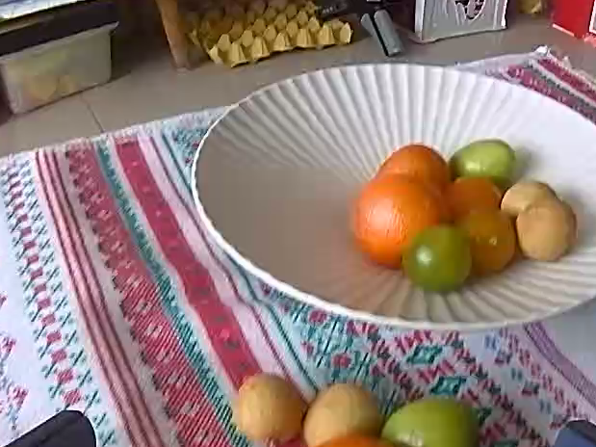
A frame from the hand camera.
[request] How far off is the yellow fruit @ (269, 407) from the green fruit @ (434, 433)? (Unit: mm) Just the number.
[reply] 57
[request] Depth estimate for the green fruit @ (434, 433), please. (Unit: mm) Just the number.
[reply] 236
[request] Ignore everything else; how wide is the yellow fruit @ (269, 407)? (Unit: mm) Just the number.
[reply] 25
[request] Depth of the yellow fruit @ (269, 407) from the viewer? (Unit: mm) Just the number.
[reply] 244
